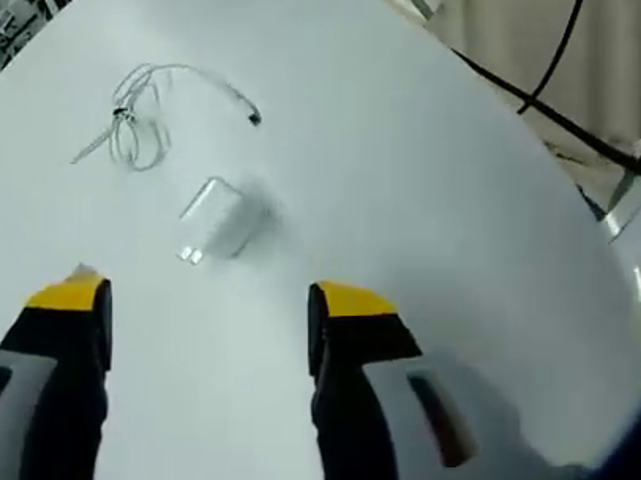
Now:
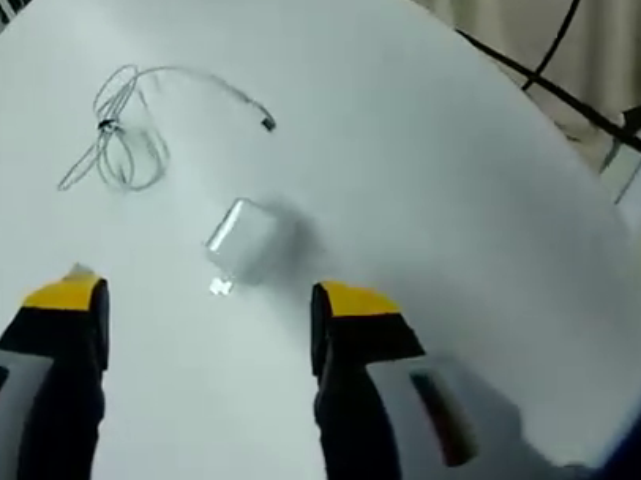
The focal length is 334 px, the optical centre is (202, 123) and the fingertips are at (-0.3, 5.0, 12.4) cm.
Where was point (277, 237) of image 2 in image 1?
[245, 213]
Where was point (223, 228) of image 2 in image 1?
[196, 201]
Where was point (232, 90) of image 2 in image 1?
[230, 88]
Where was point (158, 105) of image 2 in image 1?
[167, 98]
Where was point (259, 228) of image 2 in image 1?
[227, 203]
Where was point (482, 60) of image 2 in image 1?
[469, 73]
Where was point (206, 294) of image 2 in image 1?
[183, 264]
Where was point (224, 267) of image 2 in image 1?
[195, 237]
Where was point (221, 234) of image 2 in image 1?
[194, 207]
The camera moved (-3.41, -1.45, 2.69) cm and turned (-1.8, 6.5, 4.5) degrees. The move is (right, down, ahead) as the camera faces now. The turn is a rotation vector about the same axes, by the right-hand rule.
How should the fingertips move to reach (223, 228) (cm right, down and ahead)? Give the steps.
Same point in image 1: (196, 201)
Lens distortion: small
Corrected for the turn = (196, 201) rotated by (1.8, -6.5, -4.5) degrees = (164, 192)
Disparity in x = 164 - 223 = -59 px
Pixels from centre = 164 - 202 = -38 px
Depth = (focal length * move right - pixels from centre * move ahead) / disparity = (334 * (-3.41) - (-38) * 2.69) / (-59) = (-1138.94 - (-102.22)) / (-59) = -1036.72 / (-59) = 17.6 cm
Right of the camera ~ 1.1 cm
Down from the camera ~ 5.7 cm
From the fingertips = (right, down, depth) - fingertips = (1.1, 5.7, 17.6) - (-0.3, 5.0, 12.4) = (1.4, 0.7, 5.2) cm
Between the fingers? no
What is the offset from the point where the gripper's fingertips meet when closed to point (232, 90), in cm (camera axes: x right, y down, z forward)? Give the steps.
Same point in image 1: (230, 88)
Lens distortion: small
Corrected for the turn = (230, 88) rotated by (1.8, -6.5, -4.5) degrees = (189, 77)
Disparity in x = 189 - 232 = -43 px
Pixels from centre = 189 - 202 = -13 px
Depth = (focal length * move right - pixels from centre * move ahead) / disparity = (334 * (-3.41) - (-13) * 2.69) / (-43) = (-1138.94 - (-34.97)) / (-43) = -1103.97 / (-43) = 25.7 cm
Right of the camera = (x - centre x) * depth / focal length = (232 - 202) * 25.7 / 334 = 2.3 cm
Down from the camera = (y - centre y) * depth / focal length = (90 - 123) * 25.7 / 334 = -2.5 cm
From the fingertips = (right, down, depth) - fingertips = (2.3, -2.5, 25.7) - (-0.3, 5.0, 12.4) = (2.6, -7.5, 13.3) cm
Between the fingers? no
